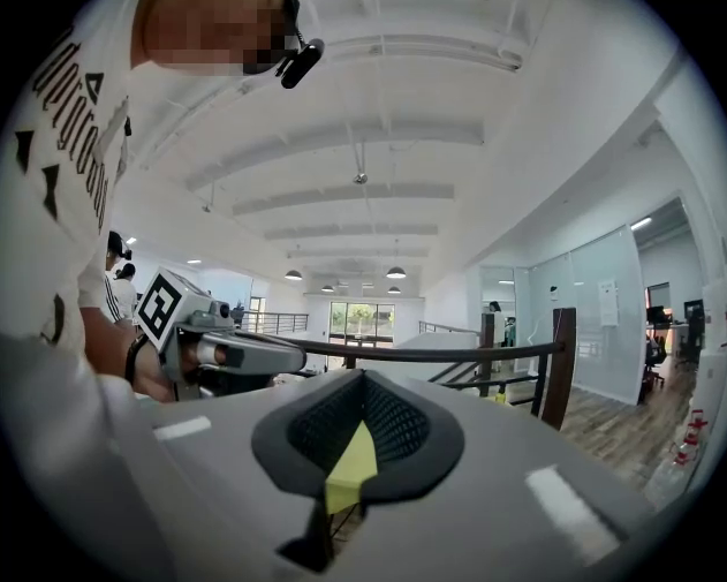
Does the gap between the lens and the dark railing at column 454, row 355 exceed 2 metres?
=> no
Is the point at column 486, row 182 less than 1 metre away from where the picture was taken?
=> no
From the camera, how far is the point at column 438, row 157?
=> around 2.30 metres
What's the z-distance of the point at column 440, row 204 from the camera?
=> around 3.42 metres
